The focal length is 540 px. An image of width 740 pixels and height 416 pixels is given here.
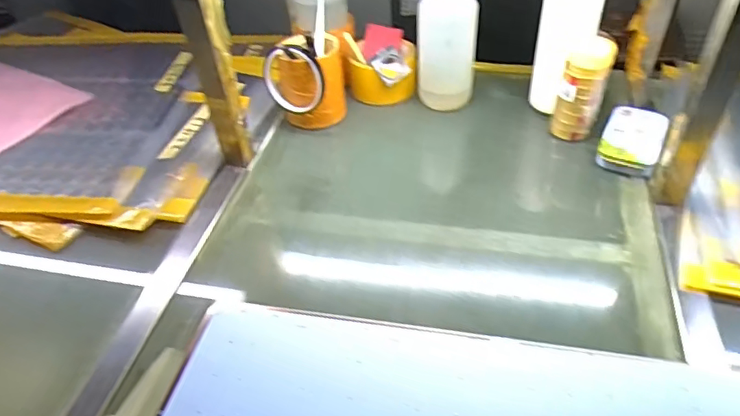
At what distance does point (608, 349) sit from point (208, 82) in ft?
1.612

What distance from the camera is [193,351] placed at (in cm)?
48.6

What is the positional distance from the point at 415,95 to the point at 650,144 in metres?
0.304

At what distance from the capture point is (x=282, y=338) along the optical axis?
0.487 m

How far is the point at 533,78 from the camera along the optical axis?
2.321ft

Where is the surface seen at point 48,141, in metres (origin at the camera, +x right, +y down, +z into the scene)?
(-0.412, -0.085, 0.691)

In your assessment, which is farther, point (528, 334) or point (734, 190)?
point (734, 190)

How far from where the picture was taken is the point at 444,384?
446 millimetres

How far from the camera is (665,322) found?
48.0cm

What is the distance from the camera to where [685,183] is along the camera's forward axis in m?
0.564

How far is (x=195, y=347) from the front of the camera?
489 millimetres

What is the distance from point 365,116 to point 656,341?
1.482 ft

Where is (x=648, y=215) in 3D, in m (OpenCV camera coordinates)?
(0.294, 0.008, 0.570)

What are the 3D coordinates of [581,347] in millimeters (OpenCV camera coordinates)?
(186, 123, 474)

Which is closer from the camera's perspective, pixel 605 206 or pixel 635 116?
pixel 605 206

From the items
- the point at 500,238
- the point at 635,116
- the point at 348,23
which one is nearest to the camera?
the point at 500,238

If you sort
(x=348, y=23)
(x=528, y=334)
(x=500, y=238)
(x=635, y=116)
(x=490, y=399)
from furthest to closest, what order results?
(x=348, y=23), (x=635, y=116), (x=500, y=238), (x=528, y=334), (x=490, y=399)

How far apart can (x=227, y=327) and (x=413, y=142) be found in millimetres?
391

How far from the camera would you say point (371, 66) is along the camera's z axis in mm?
710

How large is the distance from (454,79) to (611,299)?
1.166 feet

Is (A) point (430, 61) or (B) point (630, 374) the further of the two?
(A) point (430, 61)

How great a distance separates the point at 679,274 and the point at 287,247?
38.7 cm

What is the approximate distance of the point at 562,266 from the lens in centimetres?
53.5
